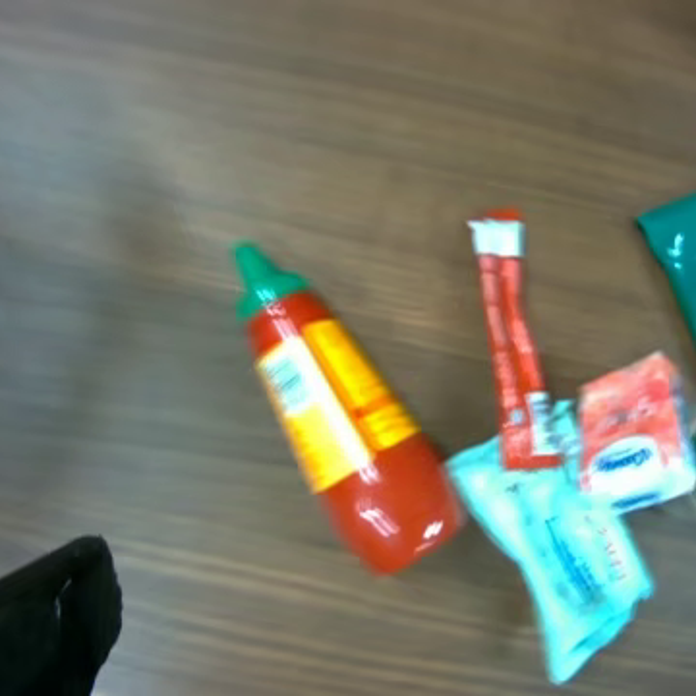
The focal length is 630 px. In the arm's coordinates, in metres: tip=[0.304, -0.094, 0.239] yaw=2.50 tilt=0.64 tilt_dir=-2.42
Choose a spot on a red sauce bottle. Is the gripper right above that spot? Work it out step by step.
Red sauce bottle: pixel (368, 457)
Where the gripper would land: (352, 495)
Gap right in the image ~ 0.007 m
Gap up in the image ~ 0.018 m
Image right, in the arm's axes = (cos(yaw), sin(yaw)) = (cos(2.50), sin(2.50)) = (-0.801, 0.598)
Image up, in the arm's axes = (-sin(yaw), cos(yaw)) = (-0.598, -0.801)
Move = gap right * image right + gap up * image up = 0.007 * (-0.801, 0.598) + 0.018 * (-0.598, -0.801) = (-0.016, -0.010) m
New position = tip + move = (0.304, -0.094) + (-0.016, -0.010) = (0.288, -0.104) m
Length of the move = sqrt((-0.016)**2 + (-0.010)**2) = 0.019 m
Lined up (within 0.02 m)? 0.019 < 0.02, so yes
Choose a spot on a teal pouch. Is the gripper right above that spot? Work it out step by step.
Teal pouch: pixel (561, 534)
Where the gripper would land: (352, 495)
Gap right in the image ~ 0.111 m
Gap up in the image ~ -0.022 m
Image right, in the arm's axes = (cos(yaw), sin(yaw)) = (cos(2.50), sin(2.50)) = (-0.801, 0.598)
Image up, in the arm's axes = (-sin(yaw), cos(yaw)) = (-0.598, -0.801)
Move = gap right * image right + gap up * image up = 0.111 * (-0.801, 0.598) + (-0.022) * (-0.598, -0.801) = (-0.076, 0.084) m
New position = tip + move = (0.304, -0.094) + (-0.076, 0.084) = (0.228, -0.010) m
Length of the move = sqrt((-0.076)**2 + 0.084**2) = 0.113 m
Lined up (within 0.02 m)? 0.113 >= 0.02, so no
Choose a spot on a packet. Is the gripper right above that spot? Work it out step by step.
Packet: pixel (638, 472)
Where the gripper would land: (352, 495)
Gap right in the image ~ 0.135 m
Gap up in the image ~ 0.011 m
Image right, in the arm's axes = (cos(yaw), sin(yaw)) = (cos(2.50), sin(2.50)) = (-0.801, 0.598)
Image up, in the arm's axes = (-sin(yaw), cos(yaw)) = (-0.598, -0.801)
Move = gap right * image right + gap up * image up = 0.135 * (-0.801, 0.598) + 0.011 * (-0.598, -0.801) = (-0.115, 0.072) m
New position = tip + move = (0.304, -0.094) + (-0.115, 0.072) = (0.189, -0.022) m
Length of the move = sqrt((-0.115)**2 + 0.072**2) = 0.136 m
Lined up (within 0.02 m)? 0.136 >= 0.02, so no
